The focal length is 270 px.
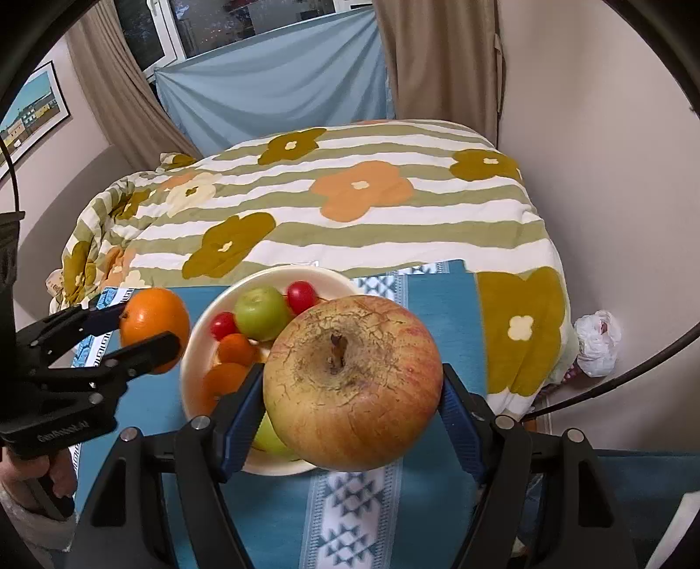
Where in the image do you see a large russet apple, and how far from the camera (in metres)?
(352,388), 0.077 metres

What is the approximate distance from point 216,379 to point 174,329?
2.83 inches

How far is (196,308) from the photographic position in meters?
0.316

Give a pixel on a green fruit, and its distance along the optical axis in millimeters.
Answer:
(261, 313), 228 millimeters

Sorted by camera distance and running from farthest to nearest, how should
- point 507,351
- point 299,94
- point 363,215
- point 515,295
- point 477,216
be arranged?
point 299,94 → point 363,215 → point 477,216 → point 515,295 → point 507,351

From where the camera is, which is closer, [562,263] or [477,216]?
[477,216]

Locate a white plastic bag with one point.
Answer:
[597, 337]

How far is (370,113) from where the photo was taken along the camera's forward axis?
1180 millimetres

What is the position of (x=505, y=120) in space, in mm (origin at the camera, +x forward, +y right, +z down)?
(834, 682, -788)

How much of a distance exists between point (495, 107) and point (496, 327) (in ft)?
3.538

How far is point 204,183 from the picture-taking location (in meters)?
0.919

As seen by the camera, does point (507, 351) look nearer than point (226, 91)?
Yes

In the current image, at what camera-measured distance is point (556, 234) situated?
0.681 m

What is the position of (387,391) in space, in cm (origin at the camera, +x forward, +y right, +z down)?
(7.6, 1.1, 2.7)

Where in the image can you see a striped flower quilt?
(350, 197)

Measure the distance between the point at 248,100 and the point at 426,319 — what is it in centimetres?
153.1

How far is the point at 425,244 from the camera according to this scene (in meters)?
0.547

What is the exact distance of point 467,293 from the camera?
25.2 centimetres

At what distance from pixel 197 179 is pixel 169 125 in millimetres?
695

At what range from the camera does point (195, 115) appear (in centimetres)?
111.5

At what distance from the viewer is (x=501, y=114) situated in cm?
85.2
